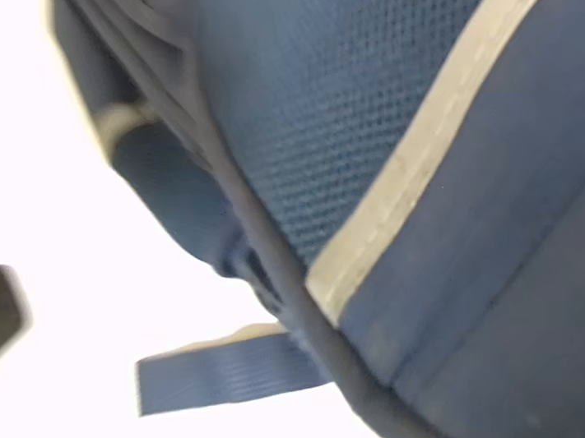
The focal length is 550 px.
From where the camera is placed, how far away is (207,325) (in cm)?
28.8

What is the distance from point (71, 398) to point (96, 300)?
47mm

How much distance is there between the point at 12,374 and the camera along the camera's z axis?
361 millimetres

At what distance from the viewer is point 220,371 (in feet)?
0.920

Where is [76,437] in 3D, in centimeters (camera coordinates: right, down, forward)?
(-9.8, 9.8, 33.2)

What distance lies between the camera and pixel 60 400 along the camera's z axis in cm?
34.0

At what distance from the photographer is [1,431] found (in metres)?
0.363

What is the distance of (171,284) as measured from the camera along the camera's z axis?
0.303m

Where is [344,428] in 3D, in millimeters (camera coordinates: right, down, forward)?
(24, 81, 246)

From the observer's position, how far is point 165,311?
11.97 inches

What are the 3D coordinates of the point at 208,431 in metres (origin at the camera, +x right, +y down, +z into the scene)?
(-0.032, 0.088, 0.285)

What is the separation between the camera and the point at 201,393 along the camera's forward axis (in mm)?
286

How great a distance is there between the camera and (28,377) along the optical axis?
354 mm
